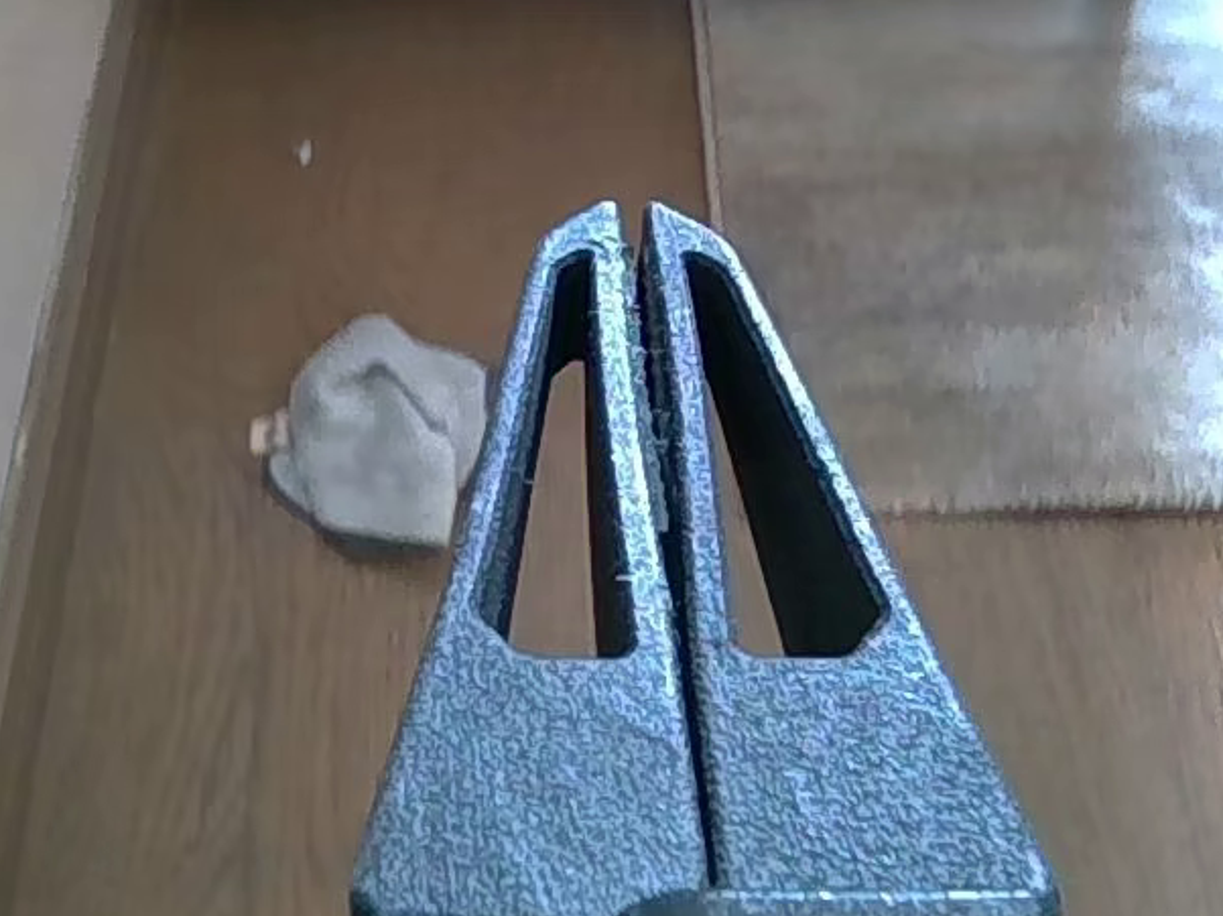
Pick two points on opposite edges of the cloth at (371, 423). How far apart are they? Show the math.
Physical span ≈ 12.5 cm
Edge pixels: (333, 534), (404, 328)
Span in pixels = √((404 − 333)² + (534 − 328)²) = 218 px
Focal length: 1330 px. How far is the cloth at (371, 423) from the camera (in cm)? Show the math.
Distance = focal length × physical span ÷ span in pixels = 1330 × 12.5 ÷ 218 = 76.3 cm
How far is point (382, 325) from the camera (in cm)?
78.9
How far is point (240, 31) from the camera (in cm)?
97.4
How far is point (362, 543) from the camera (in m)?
0.778
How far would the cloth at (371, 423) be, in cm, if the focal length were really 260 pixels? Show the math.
Distance = focal length × physical span ÷ span in pixels = 260 × 12.5 ÷ 218 = 14.9 cm
